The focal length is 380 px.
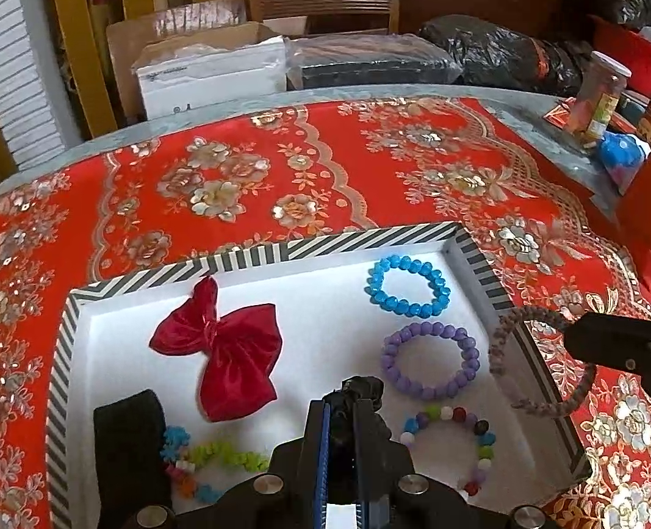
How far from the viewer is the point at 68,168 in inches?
16.46

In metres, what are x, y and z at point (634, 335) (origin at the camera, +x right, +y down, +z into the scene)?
(0.127, 0.025, 0.114)

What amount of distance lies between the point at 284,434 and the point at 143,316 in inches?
5.83

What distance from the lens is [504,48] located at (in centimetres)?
71.0

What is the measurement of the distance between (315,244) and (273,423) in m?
0.14

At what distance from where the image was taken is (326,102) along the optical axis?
0.53 metres

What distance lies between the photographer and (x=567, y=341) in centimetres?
14.6

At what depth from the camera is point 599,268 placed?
1.074ft

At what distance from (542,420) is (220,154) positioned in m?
0.43

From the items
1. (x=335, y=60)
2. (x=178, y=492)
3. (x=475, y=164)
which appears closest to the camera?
(x=178, y=492)

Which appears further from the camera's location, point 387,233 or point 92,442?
point 387,233

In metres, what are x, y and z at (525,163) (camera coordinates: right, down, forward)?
(0.269, -0.147, 0.450)

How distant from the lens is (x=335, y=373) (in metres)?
0.25

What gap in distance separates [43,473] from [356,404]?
0.836 feet

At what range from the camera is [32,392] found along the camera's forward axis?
0.23m

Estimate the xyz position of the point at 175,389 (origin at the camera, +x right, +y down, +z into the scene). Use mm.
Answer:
(-105, 84, 236)

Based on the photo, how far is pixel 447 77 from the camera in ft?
2.15

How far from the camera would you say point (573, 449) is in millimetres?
180

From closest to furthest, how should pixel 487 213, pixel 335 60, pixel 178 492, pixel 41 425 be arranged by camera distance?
1. pixel 178 492
2. pixel 41 425
3. pixel 487 213
4. pixel 335 60

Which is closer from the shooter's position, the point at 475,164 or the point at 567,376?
the point at 567,376

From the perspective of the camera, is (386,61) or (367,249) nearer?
(367,249)

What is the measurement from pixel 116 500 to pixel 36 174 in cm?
49.5

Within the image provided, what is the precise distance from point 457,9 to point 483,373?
1.08 metres
